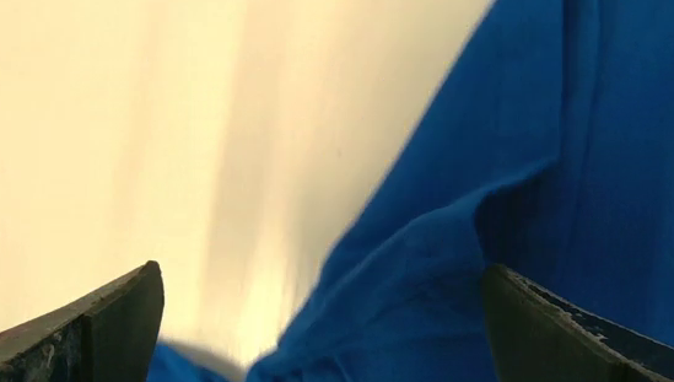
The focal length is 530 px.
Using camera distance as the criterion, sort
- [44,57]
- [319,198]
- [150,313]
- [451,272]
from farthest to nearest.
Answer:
1. [44,57]
2. [319,198]
3. [451,272]
4. [150,313]

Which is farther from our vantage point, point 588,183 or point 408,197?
point 408,197

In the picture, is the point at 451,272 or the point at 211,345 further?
the point at 211,345

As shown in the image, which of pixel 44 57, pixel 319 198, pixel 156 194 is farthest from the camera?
pixel 44 57

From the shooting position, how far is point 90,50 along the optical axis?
0.255 meters

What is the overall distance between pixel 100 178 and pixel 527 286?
195mm

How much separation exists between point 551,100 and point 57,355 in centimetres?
14.5

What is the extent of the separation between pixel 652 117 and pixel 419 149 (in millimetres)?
68

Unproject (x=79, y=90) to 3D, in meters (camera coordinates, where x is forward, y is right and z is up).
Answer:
(0.255, -0.124, 0.048)

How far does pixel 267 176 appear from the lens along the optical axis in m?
0.204

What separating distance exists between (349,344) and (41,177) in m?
0.180

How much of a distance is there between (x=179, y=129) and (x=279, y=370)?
0.107m

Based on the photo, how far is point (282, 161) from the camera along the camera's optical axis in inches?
7.92

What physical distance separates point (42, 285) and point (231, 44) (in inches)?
5.77

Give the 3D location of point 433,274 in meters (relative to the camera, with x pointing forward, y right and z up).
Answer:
(0.167, 0.031, -0.026)

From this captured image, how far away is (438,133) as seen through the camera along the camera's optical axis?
0.175 metres

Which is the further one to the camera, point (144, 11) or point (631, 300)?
point (144, 11)

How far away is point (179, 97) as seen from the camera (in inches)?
8.94

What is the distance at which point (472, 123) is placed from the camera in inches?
6.72

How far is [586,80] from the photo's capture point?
0.157m

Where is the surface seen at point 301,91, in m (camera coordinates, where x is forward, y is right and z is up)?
(0.202, -0.013, 0.037)

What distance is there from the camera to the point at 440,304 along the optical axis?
0.550ft

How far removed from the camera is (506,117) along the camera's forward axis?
0.546 ft
